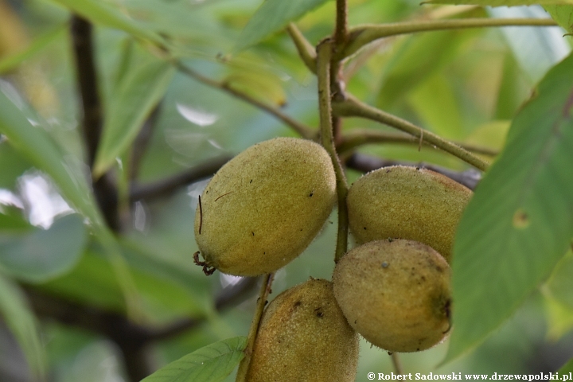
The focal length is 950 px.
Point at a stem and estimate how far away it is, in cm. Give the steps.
Location: (329, 142)
Edges: (320, 44), (342, 255)
Apparent size = √((342 - 320)² + (255 - 44)²) = 212 px
Real size ≈ 6.9 cm
Depth = focal length × real size / apparent size = 950 × 6.9 / 212 = 30.9 cm
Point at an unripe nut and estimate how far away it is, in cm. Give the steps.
Location: (265, 206)
Edges: (204, 262), (324, 150)
Apparent size = √((324 - 204)² + (262 - 150)²) = 164 px
Real size ≈ 4.9 cm
Depth = focal length × real size / apparent size = 950 × 4.9 / 164 = 28.4 cm
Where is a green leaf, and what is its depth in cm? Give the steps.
Location: (130, 108)
Edges: (94, 177), (157, 59)
Apparent size = √((157 - 94)² + (177 - 59)²) = 134 px
Real size ≈ 5.3 cm
Depth = focal length × real size / apparent size = 950 × 5.3 / 134 = 37.6 cm
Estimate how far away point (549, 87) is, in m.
0.234
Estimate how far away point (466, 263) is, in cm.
22.0
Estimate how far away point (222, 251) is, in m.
0.279
